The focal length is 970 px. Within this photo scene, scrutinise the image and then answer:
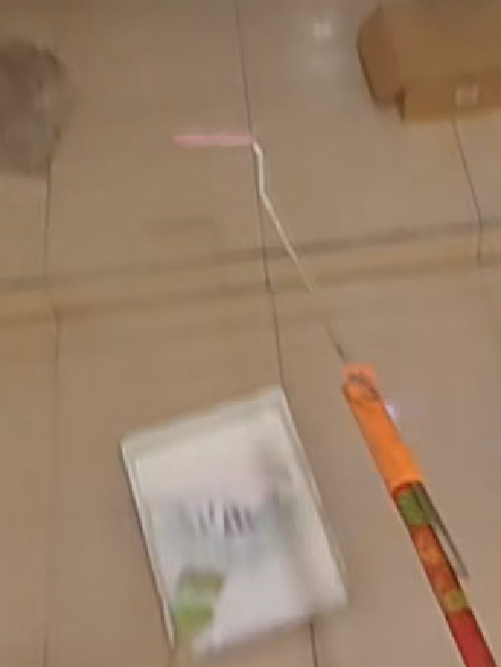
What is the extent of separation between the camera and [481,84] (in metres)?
1.819

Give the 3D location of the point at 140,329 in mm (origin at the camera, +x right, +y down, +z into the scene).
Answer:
(-195, -9, 1766)

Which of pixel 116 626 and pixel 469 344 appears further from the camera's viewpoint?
pixel 469 344

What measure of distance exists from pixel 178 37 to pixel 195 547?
1.056 metres

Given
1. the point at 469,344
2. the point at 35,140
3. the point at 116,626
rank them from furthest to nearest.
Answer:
the point at 35,140, the point at 469,344, the point at 116,626

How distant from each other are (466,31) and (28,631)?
1351 mm

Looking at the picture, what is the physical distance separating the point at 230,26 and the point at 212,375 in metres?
0.781

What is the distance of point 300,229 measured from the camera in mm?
1778

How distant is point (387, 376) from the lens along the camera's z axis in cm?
171.7

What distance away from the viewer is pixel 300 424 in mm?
1665

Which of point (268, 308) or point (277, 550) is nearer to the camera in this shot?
point (277, 550)

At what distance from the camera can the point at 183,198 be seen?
1.834 metres

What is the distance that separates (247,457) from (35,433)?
37.9 cm

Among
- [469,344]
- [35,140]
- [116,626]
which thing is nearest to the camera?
[116,626]

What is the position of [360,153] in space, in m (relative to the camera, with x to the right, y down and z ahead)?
(0.206, -0.338, 1.794)

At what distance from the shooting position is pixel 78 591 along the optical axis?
1551mm

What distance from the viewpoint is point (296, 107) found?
182.8 centimetres

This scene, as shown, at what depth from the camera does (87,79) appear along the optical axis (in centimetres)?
197.8

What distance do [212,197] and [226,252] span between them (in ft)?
0.385

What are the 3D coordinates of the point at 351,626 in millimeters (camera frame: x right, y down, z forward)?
(149, 426, 1472)

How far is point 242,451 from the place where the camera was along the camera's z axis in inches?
62.78

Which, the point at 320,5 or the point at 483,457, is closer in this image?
the point at 483,457

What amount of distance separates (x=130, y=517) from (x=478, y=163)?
0.877 metres
